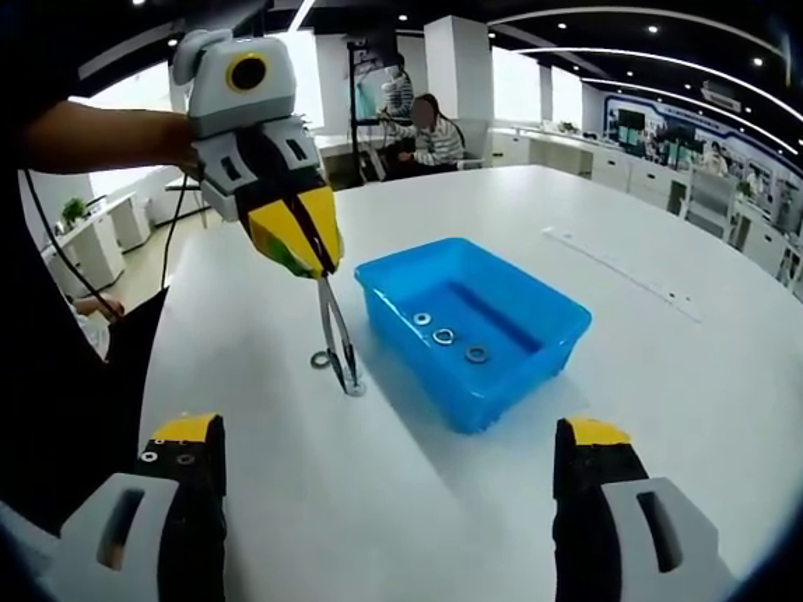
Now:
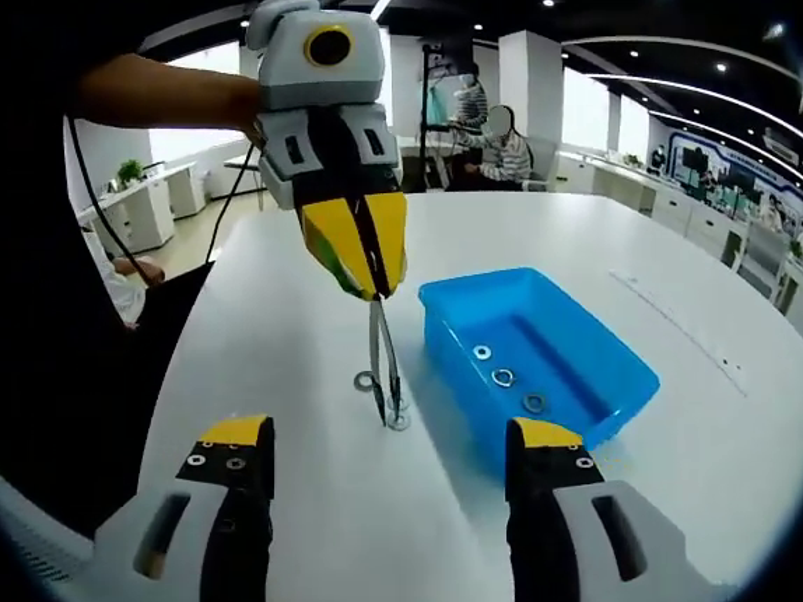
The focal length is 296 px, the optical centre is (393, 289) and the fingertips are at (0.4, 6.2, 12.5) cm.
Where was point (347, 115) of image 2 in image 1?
[269, 131]
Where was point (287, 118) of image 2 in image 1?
[218, 142]
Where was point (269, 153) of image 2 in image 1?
[209, 175]
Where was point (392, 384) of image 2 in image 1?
[346, 354]
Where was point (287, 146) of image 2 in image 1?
[223, 166]
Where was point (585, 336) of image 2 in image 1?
[515, 288]
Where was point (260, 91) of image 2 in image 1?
[191, 123]
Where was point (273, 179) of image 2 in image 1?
[217, 196]
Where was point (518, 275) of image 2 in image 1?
[446, 245]
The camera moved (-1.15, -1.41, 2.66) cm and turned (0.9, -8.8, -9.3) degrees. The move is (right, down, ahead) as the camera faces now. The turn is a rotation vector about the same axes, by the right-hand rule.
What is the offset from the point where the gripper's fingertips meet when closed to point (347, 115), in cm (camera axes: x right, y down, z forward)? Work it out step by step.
In image 1: (269, 131)
Lens distortion: too large to triangulate
Estimated depth ≈ 15.7 cm
Right of the camera ≈ -2.8 cm
Down from the camera ≈ -10.6 cm
From the fingertips = (right, down, depth) - fingertips = (-2.8, -10.6, 15.7) - (0.4, 6.2, 12.5) = (-3.2, -16.8, 3.2) cm
Would the fingertips close on that exact spot? no
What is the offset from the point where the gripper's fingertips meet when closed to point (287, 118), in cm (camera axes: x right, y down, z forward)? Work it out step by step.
In image 1: (218, 142)
Lens distortion: too large to triangulate
Estimated depth ≈ 14.4 cm
Right of the camera ≈ -6.2 cm
Down from the camera ≈ -10.0 cm
From the fingertips = (right, down, depth) - fingertips = (-6.2, -10.0, 14.4) - (0.4, 6.2, 12.5) = (-6.6, -16.2, 1.9) cm
Would the fingertips close on that exact spot? no
